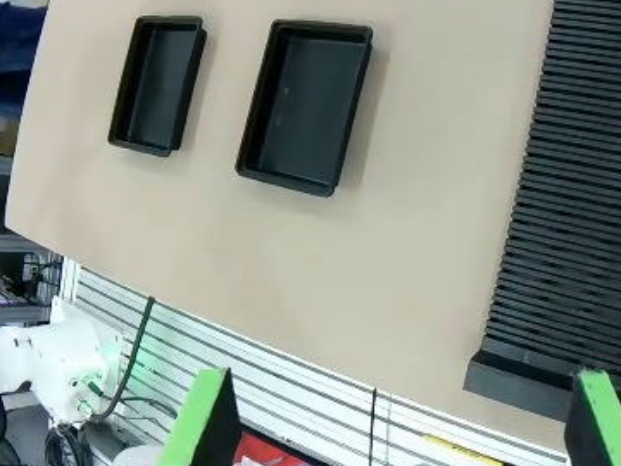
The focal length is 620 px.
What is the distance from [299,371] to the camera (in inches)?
33.93

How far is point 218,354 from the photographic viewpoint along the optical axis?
0.96m

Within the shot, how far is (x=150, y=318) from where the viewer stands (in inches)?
41.08

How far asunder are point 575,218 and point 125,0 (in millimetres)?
763

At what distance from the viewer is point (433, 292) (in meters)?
0.61

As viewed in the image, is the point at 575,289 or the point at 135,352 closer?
the point at 575,289

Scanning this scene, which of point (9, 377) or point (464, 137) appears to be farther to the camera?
point (9, 377)

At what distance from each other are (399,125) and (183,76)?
344mm

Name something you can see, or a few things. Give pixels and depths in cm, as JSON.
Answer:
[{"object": "rack", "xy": [620, 128], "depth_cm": 49.1}]

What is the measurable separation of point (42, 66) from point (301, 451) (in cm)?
80.7

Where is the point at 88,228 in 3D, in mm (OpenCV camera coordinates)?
(-351, -5, 934)

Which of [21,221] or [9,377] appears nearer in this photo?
[9,377]

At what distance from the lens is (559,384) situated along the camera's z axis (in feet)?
1.63

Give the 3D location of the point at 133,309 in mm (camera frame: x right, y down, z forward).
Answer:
(-315, 136, 1062)

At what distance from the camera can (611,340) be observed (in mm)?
489

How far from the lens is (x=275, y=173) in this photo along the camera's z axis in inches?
28.26

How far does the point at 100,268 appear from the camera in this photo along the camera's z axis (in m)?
0.91

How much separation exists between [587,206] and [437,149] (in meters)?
0.17
